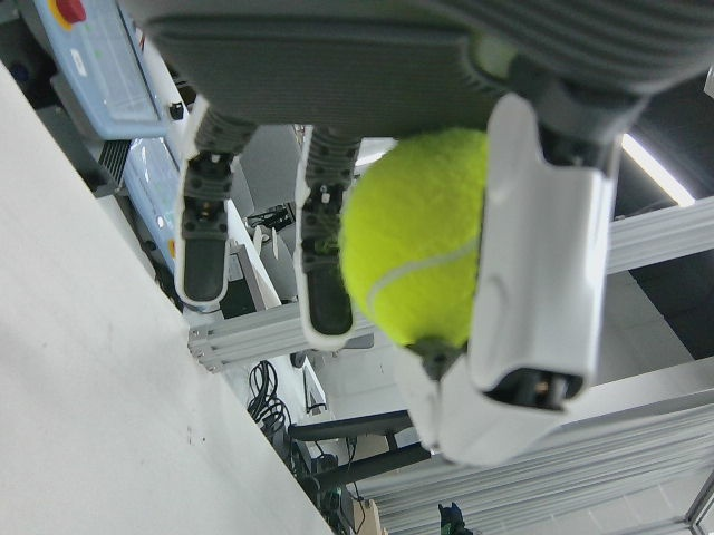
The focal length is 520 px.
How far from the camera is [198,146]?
17.0 centimetres

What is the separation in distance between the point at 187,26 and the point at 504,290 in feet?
0.21

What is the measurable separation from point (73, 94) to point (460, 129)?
1.894ft

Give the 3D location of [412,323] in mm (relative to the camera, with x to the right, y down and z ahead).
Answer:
(12, 13, 113)

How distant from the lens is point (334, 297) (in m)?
0.19

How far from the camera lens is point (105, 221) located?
52.5cm

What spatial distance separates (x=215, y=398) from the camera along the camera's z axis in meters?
0.69

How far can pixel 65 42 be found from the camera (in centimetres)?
55.3

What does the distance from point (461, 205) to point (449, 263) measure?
0.040 feet

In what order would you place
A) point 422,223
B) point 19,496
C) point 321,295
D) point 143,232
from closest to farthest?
point 422,223
point 321,295
point 19,496
point 143,232

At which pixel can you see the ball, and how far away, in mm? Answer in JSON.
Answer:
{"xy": [417, 239], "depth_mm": 109}

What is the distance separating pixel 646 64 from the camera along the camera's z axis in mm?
62

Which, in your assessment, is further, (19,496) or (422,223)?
(19,496)

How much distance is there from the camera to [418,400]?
0.11 metres

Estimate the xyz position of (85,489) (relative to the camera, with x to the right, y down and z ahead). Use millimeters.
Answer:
(-208, 171, 391)

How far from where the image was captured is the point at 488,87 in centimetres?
9.3

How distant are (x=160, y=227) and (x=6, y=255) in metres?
0.44

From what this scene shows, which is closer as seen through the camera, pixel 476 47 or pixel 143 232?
pixel 476 47
